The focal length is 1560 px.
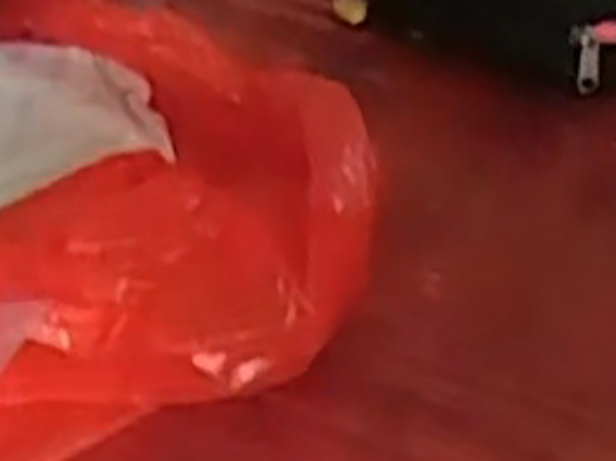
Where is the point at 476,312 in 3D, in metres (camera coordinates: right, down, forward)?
(0.065, 0.032, 0.600)

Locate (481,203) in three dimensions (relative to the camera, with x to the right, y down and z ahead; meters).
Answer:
(0.072, -0.011, 0.646)

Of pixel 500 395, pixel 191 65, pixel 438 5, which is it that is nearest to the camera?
pixel 500 395

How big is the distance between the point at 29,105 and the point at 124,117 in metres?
0.039

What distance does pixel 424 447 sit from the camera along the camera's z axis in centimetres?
52.8

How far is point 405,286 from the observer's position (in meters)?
0.596

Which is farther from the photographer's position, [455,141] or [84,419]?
[455,141]

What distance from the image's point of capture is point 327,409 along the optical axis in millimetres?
540

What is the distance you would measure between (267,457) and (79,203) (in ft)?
0.370

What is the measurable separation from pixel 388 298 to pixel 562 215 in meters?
0.105

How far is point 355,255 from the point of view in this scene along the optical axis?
0.535 m

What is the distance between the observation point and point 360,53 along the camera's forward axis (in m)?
0.734

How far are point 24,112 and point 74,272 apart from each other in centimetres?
15.8

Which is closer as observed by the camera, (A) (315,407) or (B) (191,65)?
(A) (315,407)

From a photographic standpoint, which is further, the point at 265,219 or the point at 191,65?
the point at 191,65

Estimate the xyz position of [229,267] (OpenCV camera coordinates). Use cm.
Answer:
(-2.5, 1.2, 51.5)

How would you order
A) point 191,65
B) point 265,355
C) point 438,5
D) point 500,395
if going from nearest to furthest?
point 265,355, point 500,395, point 191,65, point 438,5

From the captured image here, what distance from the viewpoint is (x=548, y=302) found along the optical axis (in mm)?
609

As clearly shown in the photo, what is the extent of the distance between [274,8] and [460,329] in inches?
9.20

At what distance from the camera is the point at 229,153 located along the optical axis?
621 mm

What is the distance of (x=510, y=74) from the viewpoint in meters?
0.687

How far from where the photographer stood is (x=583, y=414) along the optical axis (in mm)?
557

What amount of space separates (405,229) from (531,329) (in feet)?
0.221
